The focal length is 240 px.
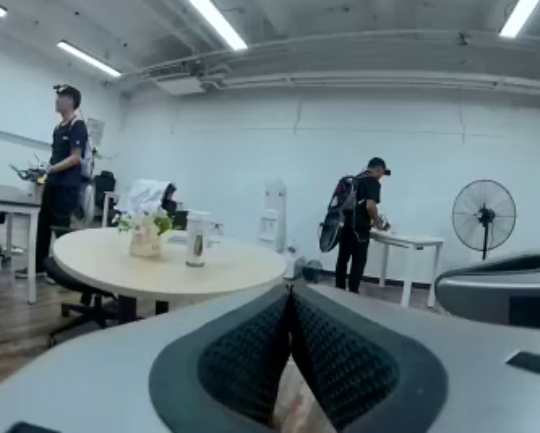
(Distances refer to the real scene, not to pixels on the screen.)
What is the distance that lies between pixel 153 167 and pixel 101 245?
14.505ft

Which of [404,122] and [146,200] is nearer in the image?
[146,200]

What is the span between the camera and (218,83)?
377.2 cm

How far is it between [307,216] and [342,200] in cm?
123.9

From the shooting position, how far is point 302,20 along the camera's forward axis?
299.3 centimetres

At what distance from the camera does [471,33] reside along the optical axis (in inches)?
69.11

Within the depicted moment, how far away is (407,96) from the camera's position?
306.7 centimetres

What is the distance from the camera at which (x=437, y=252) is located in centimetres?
241.3

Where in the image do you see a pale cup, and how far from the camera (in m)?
(197, 239), 0.896 m

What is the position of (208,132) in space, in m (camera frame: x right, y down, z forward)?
(-1.178, -1.554, 4.354)

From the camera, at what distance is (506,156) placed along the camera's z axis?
8.356 ft

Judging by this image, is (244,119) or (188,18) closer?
(188,18)

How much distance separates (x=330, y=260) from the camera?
352.6 centimetres

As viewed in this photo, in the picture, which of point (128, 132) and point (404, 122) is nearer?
point (404, 122)

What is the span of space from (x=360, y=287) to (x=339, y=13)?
395.9 cm

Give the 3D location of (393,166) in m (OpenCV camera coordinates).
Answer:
(1.754, -0.675, 3.181)

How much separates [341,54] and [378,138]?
149.5cm

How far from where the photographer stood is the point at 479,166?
272.1 cm
